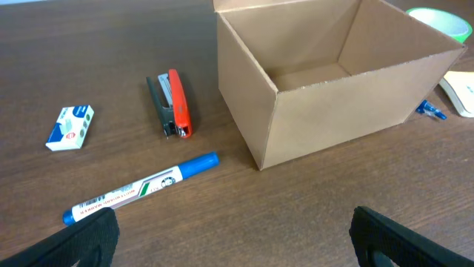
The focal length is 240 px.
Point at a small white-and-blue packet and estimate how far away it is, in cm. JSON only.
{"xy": [69, 127], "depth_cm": 25.1}
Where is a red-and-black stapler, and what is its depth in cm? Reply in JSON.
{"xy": [172, 104], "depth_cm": 27.0}
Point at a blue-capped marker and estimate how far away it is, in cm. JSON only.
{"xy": [140, 188], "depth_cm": 21.3}
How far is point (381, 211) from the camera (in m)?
0.221
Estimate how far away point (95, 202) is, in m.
0.202
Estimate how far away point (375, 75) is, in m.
0.183
